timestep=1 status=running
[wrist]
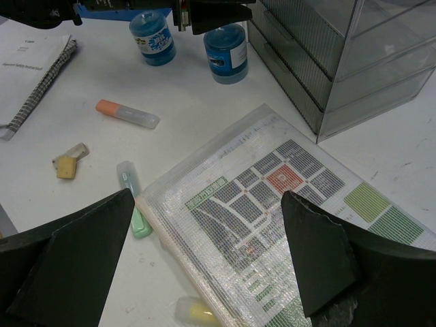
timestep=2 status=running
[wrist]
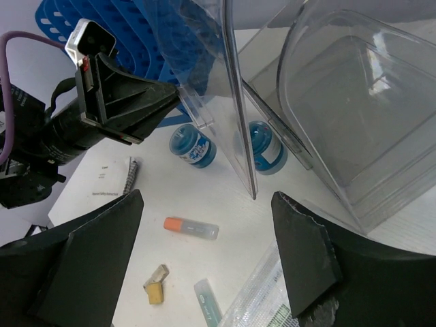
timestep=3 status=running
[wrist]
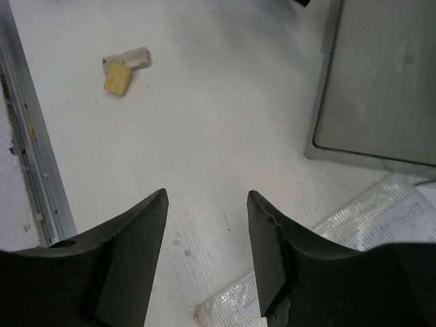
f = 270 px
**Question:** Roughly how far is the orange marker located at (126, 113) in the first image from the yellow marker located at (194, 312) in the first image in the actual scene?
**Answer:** about 12.3 inches

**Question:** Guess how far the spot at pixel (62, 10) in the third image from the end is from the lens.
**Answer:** about 11.9 inches

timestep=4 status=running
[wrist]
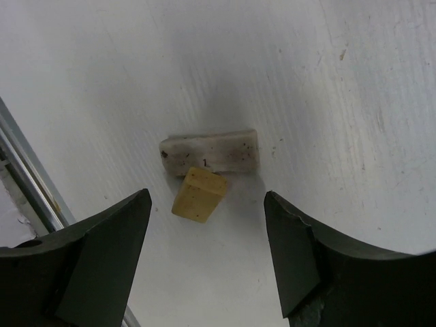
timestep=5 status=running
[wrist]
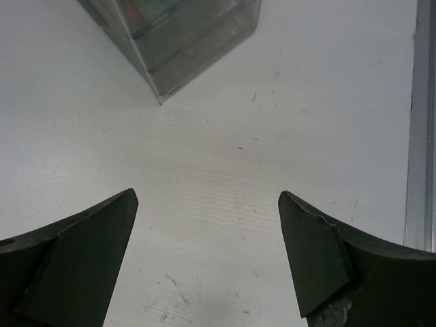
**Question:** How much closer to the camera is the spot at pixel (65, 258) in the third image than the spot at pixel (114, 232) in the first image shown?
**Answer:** 2.7 inches

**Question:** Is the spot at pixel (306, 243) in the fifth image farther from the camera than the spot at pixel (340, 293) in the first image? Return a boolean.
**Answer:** true

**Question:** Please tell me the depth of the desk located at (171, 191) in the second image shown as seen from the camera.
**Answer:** about 22.1 inches

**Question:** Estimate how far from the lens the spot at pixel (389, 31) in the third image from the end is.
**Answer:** about 10.9 inches

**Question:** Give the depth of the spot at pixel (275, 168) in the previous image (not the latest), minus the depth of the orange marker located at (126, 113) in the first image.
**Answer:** -11.3 inches

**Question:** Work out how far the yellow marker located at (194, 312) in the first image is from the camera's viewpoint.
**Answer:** about 11.2 inches

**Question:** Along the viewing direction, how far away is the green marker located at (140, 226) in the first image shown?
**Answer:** about 13.7 inches

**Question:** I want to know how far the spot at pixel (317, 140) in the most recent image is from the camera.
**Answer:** about 12.2 inches

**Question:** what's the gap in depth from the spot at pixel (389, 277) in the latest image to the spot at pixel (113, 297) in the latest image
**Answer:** about 8.6 inches

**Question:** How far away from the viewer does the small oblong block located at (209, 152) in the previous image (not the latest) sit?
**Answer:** about 5.6 inches

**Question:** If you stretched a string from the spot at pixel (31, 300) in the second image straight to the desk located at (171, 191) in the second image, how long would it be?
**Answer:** about 19.8 inches

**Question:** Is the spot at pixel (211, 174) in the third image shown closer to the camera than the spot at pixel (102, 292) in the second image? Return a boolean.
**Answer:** false

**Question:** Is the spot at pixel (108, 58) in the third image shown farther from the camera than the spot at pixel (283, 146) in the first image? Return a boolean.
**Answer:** false

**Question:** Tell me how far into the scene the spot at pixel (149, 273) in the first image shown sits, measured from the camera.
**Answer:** about 12.5 inches

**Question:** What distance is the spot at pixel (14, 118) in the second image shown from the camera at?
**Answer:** about 11.2 inches

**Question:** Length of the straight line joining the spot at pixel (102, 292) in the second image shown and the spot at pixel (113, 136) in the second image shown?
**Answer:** about 8.9 inches

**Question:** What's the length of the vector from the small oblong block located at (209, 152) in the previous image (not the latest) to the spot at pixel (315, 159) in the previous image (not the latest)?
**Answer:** about 2.2 inches

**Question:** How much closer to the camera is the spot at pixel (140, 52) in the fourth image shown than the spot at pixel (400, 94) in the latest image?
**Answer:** 7.1 inches

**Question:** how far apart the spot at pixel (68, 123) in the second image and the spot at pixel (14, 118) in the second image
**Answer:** about 2.0 inches

